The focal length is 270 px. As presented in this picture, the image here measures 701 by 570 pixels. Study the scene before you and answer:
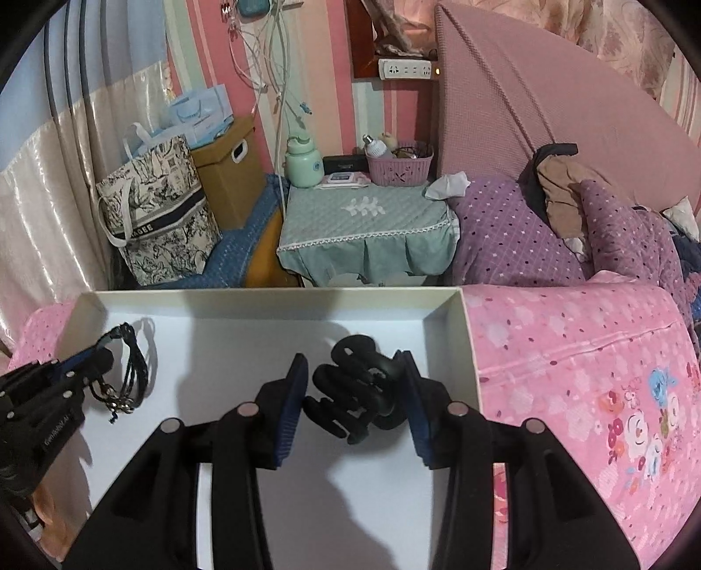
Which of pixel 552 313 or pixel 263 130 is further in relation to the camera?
pixel 263 130

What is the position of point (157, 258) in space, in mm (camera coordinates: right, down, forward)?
(-476, -73, 538)

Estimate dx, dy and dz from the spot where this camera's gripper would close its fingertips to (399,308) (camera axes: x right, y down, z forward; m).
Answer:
(0.027, -0.025, 0.025)

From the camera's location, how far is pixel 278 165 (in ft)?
2.73

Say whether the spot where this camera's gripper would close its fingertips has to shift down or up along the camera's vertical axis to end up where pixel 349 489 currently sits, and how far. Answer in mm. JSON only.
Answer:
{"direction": "down", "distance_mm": 69}

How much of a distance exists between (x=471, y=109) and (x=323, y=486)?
784mm

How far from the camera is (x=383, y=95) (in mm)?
648

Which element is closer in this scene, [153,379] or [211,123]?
[153,379]

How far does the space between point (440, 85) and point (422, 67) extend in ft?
0.26

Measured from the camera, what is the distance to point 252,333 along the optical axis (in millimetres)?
168

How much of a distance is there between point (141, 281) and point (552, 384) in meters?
0.82

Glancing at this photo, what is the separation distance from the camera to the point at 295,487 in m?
0.11

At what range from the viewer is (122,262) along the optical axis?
535mm

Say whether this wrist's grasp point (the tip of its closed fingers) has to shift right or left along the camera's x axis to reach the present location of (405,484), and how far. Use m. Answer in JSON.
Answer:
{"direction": "right", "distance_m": 0.027}

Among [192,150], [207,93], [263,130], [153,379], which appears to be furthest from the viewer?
[263,130]

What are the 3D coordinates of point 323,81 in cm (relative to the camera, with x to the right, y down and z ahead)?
(-8.0, -58.9, 60.6)

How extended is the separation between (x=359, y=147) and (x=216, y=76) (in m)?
0.53

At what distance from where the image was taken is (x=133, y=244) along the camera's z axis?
49.2cm

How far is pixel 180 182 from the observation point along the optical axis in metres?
0.46

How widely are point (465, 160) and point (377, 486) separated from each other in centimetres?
77.3

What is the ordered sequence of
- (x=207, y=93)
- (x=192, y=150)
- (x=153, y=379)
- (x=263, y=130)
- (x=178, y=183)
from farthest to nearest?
(x=263, y=130), (x=207, y=93), (x=192, y=150), (x=178, y=183), (x=153, y=379)

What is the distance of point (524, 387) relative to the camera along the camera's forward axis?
13.0cm

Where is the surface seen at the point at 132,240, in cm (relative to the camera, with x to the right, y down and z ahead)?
(-51.9, -11.1, 47.9)

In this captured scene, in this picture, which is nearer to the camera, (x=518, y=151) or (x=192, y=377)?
(x=192, y=377)

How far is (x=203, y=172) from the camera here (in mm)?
542

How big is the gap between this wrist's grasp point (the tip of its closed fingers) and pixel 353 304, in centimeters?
3.6

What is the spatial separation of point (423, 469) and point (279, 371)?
101 mm
